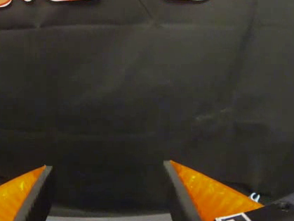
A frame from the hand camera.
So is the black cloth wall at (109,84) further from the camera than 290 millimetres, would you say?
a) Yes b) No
a) Yes
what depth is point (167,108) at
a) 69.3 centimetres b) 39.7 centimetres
a) 69.3 centimetres
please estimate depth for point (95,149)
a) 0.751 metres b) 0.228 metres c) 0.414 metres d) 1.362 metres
a) 0.751 metres
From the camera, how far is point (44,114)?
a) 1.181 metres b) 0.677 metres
b) 0.677 metres
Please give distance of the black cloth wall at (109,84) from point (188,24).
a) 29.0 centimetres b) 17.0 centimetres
a) 29.0 centimetres
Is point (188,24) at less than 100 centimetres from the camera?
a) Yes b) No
a) Yes
